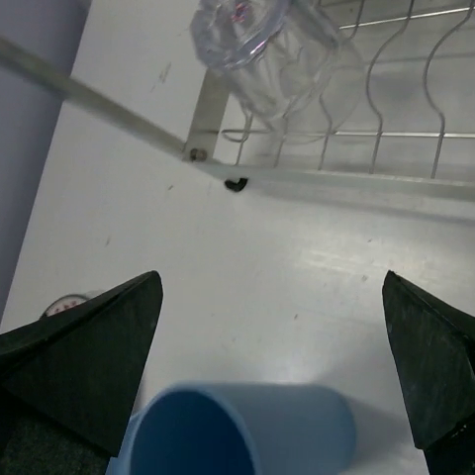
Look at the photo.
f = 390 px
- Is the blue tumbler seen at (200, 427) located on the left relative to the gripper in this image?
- Yes
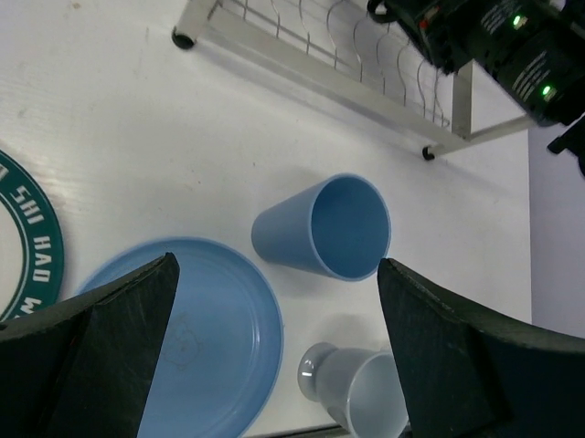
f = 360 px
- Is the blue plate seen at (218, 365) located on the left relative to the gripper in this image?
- Yes
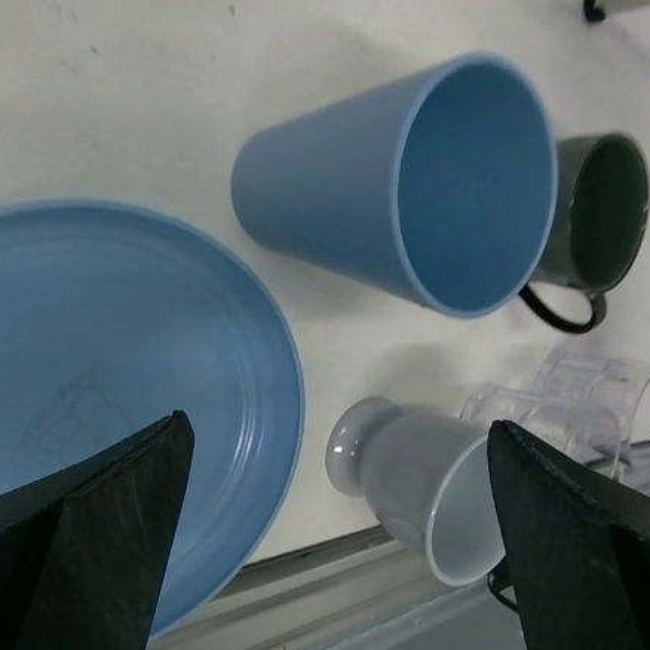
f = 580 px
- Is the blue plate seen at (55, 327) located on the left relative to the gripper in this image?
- Yes
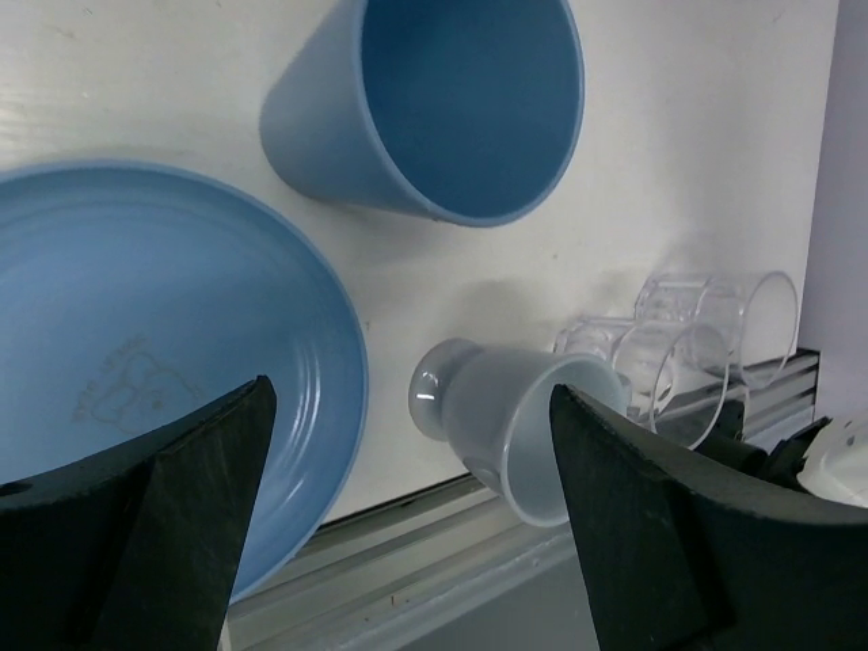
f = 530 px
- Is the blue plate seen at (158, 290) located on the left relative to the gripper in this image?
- Yes
